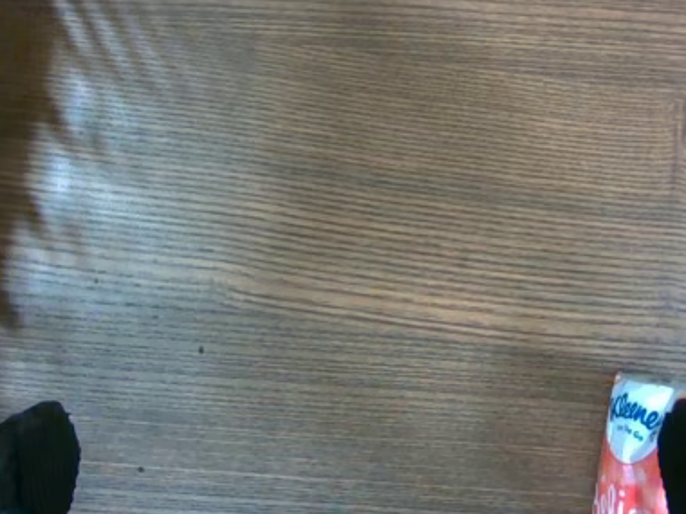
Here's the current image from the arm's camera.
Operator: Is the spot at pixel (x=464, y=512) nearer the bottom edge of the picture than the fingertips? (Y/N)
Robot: Y
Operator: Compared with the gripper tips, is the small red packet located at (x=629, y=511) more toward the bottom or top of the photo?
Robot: Bottom
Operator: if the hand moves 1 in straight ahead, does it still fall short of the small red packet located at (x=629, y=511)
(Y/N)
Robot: Y
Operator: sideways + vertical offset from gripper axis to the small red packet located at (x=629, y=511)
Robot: Right: 3.0 in, down: 3.2 in
